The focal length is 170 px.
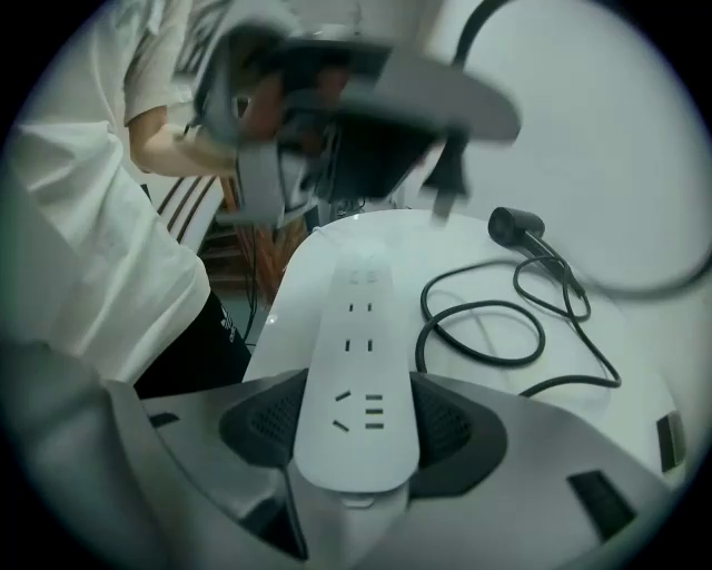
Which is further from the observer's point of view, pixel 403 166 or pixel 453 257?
pixel 453 257

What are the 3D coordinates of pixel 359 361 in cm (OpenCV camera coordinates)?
(0.1, 4.2, 9.1)

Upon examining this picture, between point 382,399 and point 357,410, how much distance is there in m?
0.013

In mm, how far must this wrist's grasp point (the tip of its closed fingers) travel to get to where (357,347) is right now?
21

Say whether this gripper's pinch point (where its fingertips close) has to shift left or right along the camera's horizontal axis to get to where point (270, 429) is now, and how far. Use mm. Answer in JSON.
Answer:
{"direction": "left", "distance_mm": 31}

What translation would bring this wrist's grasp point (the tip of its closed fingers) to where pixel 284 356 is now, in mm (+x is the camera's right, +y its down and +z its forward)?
(-55, 4, 22)

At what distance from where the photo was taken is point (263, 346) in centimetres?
13.6

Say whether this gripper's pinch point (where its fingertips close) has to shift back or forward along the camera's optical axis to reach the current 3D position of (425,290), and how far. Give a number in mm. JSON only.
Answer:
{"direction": "forward", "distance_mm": 77}

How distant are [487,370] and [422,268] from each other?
5.92 inches

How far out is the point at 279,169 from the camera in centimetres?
6.9

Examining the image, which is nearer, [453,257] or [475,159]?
[453,257]

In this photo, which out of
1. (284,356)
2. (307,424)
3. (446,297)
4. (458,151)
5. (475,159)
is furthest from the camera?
(475,159)

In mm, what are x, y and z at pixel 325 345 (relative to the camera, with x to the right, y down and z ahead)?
(-20, 35, 98)

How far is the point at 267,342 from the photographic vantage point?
14.0 centimetres

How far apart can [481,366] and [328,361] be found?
0.119 m

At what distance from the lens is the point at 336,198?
11.7cm

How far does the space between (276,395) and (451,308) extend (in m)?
0.154

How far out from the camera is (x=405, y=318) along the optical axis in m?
0.160

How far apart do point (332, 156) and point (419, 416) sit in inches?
6.11

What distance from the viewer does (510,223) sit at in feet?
0.754

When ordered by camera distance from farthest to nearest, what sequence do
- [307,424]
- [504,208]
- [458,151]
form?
[504,208] > [458,151] > [307,424]

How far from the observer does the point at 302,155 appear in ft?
0.225

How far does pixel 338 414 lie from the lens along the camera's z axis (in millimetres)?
68

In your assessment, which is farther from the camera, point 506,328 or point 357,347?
point 506,328

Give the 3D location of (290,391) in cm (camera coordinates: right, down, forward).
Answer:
(-3.4, 5.1, 7.3)

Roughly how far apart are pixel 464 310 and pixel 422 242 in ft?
0.580

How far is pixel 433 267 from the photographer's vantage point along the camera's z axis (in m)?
0.225
